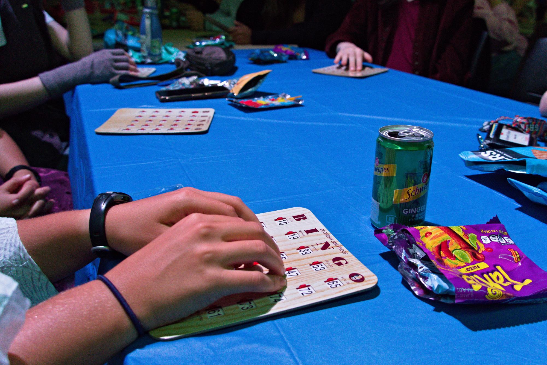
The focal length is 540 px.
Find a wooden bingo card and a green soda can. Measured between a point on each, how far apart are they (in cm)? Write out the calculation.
Wooden bingo card: at (302, 273), depth: about 48.7 cm
Green soda can: at (401, 175), depth: about 51.6 cm
Offset in the image plane: about 13.1 cm
Depth offset = 51.6 - 48.7 = 2.9 cm
Distance = sqrt(offset in the image plane^2 + depth offset^2) = sqrt(13.1^2 + 2.9^2) = 13.4 cm
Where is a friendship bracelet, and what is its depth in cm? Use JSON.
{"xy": [124, 305], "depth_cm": 42.6}
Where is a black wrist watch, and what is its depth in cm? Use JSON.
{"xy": [100, 221], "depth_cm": 51.7}
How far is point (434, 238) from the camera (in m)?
0.503
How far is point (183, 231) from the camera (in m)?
0.450
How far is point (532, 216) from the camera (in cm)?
59.7
